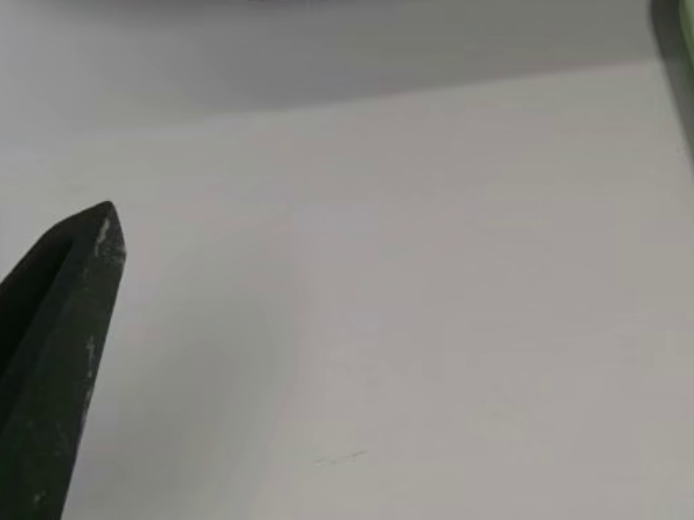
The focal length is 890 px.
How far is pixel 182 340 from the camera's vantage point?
0.987ft

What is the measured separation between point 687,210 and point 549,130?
0.188 feet

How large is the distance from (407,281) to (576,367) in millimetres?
64

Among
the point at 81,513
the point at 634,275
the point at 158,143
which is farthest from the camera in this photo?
the point at 158,143

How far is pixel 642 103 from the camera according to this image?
0.328m

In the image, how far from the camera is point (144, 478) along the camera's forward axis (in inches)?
11.24

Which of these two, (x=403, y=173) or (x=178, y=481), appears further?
(x=403, y=173)

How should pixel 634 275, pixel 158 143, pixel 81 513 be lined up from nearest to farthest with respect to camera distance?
pixel 81 513 → pixel 634 275 → pixel 158 143

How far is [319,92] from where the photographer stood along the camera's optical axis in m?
0.332

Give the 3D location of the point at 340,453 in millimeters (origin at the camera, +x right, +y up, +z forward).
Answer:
(-2, -63, 287)

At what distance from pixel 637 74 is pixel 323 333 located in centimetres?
15.5

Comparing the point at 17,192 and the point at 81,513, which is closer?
the point at 81,513

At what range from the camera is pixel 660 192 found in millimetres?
316

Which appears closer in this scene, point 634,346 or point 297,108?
point 634,346

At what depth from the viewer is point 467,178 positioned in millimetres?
319

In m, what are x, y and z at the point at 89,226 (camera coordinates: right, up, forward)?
(-0.033, 0.004, 0.115)

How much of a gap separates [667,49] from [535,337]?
0.128m

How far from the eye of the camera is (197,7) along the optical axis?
34.6 centimetres

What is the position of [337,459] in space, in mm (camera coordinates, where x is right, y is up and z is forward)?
(-3, -65, 286)

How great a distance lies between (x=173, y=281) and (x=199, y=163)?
0.045m

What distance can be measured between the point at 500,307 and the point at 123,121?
0.153 m

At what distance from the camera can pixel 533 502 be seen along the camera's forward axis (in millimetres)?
280

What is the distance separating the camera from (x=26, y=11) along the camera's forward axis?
0.347 metres
